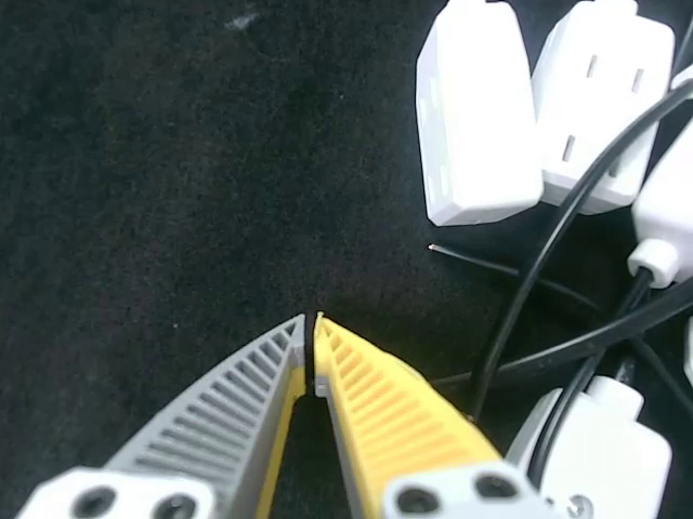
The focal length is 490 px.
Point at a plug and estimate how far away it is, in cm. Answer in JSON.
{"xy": [474, 107], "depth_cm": 10.6}
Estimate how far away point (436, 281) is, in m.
0.13
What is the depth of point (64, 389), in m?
0.12
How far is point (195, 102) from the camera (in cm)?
12.9
